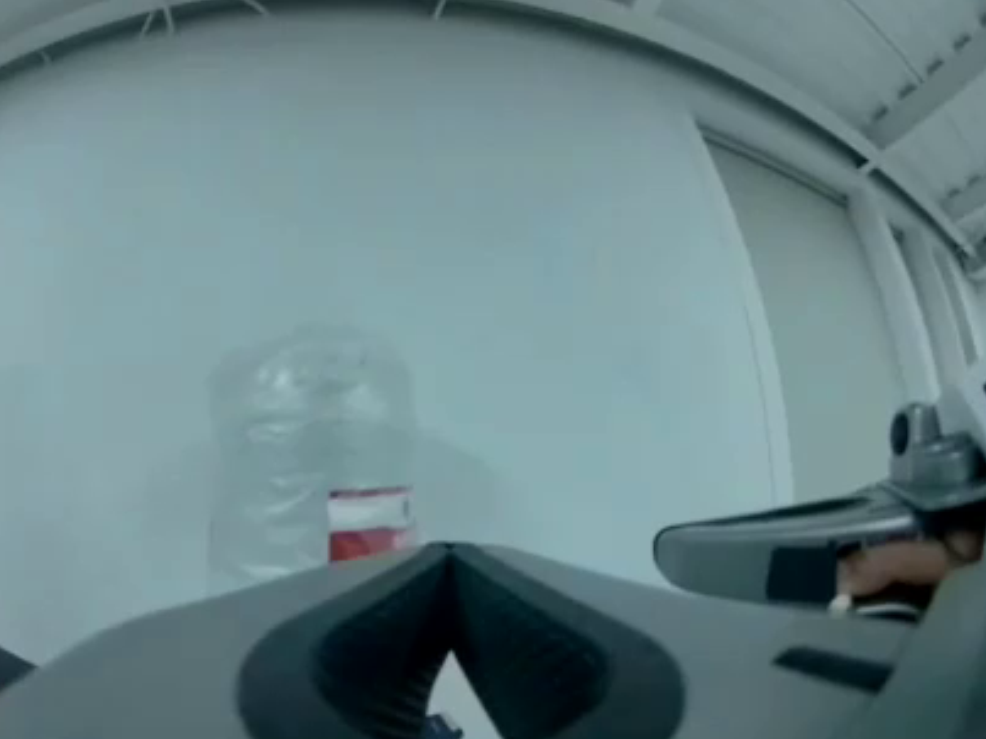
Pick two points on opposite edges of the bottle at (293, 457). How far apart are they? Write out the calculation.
Physical size: about 21.9 cm
Endpoints: (218, 457), (409, 457)
Apparent size = 409 - 218 = 191 px
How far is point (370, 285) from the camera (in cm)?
74.0
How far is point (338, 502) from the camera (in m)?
0.357
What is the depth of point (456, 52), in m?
1.012
